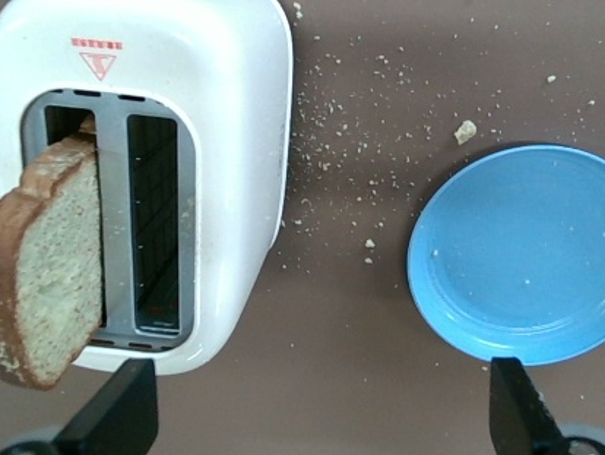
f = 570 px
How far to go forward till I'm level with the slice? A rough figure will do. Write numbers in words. Three inches.
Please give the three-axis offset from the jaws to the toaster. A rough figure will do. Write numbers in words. Left three inches, then up four inches, then forward four inches.
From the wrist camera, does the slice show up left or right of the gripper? Left.
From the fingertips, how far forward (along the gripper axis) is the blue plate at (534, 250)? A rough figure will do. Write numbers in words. Twelve inches.
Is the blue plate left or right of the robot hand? Right.
